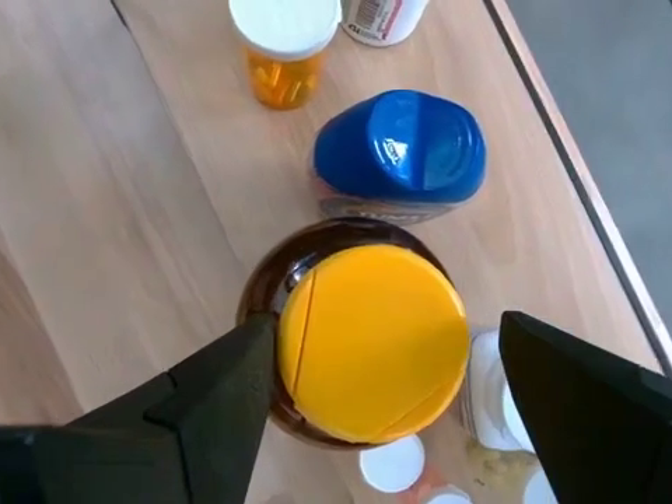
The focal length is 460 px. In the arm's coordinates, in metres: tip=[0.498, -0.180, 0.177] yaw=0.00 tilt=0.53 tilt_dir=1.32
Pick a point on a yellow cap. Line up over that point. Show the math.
Yellow cap: pixel (373, 340)
Spot straight below the gripper: (396, 329)
Offset right in the image ≈ -0.007 m
Offset up in the image ≈ -0.002 m
Image right, in the arm's axes = (cos(yaw), sin(yaw)) = (cos(0.00), sin(0.00)) = (1.000, 0.000)
Image up, in the arm's axes = (-sin(yaw), cos(yaw)) = (0.000, 1.000)
Move = offset right × image right + offset up × image up = -0.007 × (1.000, 0.000) + (-0.002) × (0.000, 1.000) = (-0.007, -0.002) m
New position = tip + move = (0.498, -0.180) + (-0.007, -0.002) = (0.491, -0.182) m
Length of the move = √((-0.007)² + (-0.002)²) = 0.007 m
Lined up already (within 0.02 m)? 0.007 < 0.02, so yes
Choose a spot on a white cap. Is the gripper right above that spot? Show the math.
White cap: pixel (284, 27)
Spot straight below the gripper: (396, 329)
Offset right in the image ≈ -0.029 m
Offset up in the image ≈ 0.117 m
Image right, in the arm's axes = (cos(yaw), sin(yaw)) = (cos(0.00), sin(0.00)) = (1.000, 0.000)
Image up, in the arm's axes = (-sin(yaw), cos(yaw)) = (0.000, 1.000)
Move = offset right × image right + offset up × image up = -0.029 × (1.000, 0.000) + 0.117 × (0.000, 1.000) = (-0.029, 0.117) m
New position = tip + move = (0.498, -0.180) + (-0.029, 0.117) = (0.469, -0.063) m
Length of the move = √((-0.029)² + 0.117²) = 0.121 m
Lined up (within 0.02 m)? 0.121 ≥ 0.02, so no
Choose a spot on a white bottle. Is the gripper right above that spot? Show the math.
White bottle: pixel (378, 21)
Spot straight below the gripper: (396, 329)
Offset right in the image ≈ 0.018 m, after correcting for the viewing angle (in raw pixels, the point is left of the landing spot)
Offset up in the image ≈ 0.156 m
Image right, in the arm's axes = (cos(yaw), sin(yaw)) = (cos(0.00), sin(0.00)) = (1.000, 0.000)
Image up, in the arm's axes = (-sin(yaw), cos(yaw)) = (0.000, 1.000)
Move = offset right × image right + offset up × image up = 0.018 × (1.000, 0.000) + 0.156 × (0.000, 1.000) = (0.018, 0.156) m
New position = tip + move = (0.498, -0.180) + (0.018, 0.156) = (0.516, -0.024) m
Length of the move = √(0.018² + 0.156²) = 0.157 m
Lined up (within 0.02 m)? 0.157 ≥ 0.02, so no
